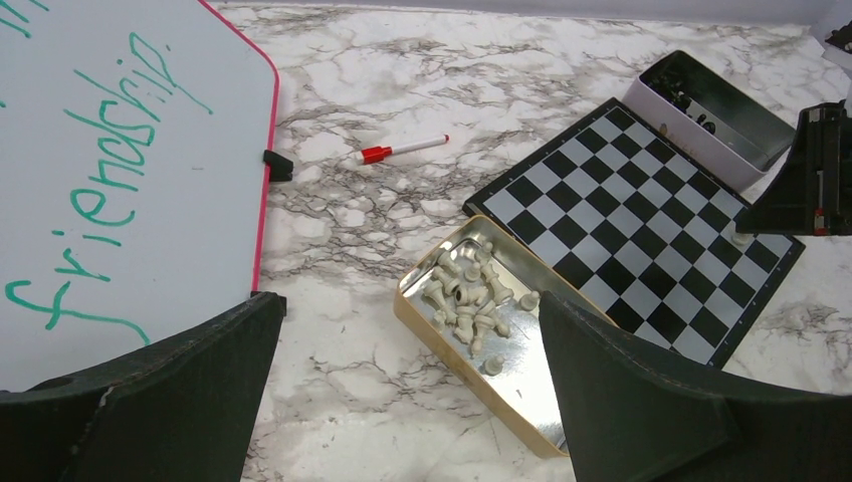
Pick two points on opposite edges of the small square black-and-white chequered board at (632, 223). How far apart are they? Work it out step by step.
Real size ≈ 28.1 cm
Endpoints: (536, 152), (757, 315)
Apparent size = √((757 − 536)² + (315 − 152)²) = 275 px
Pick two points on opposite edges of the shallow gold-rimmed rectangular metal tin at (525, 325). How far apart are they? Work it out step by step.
Real size ≈ 12.9 cm
Endpoints: (466, 385), (568, 283)
Apparent size = √((568 − 466)² + (385 − 283)²) = 144 px
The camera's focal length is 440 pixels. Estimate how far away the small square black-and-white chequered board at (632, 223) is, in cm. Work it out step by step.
Distance = focal length × real size ÷ apparent size = 440 × 28.1 ÷ 275 = 45.0 cm
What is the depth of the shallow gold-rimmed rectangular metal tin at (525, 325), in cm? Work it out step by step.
Distance = focal length × real size ÷ apparent size = 440 × 12.9 ÷ 144 = 39.4 cm
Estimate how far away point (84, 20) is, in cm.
30.6
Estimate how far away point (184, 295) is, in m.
0.310
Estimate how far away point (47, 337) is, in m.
0.235
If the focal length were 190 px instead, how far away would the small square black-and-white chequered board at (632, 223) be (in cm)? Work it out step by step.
Distance = focal length × real size ÷ apparent size = 190 × 28.1 ÷ 275 = 19.4 cm
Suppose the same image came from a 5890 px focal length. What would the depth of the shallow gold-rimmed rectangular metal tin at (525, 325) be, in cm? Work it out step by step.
Distance = focal length × real size ÷ apparent size = 5890 × 12.9 ÷ 144 = 527.6 cm
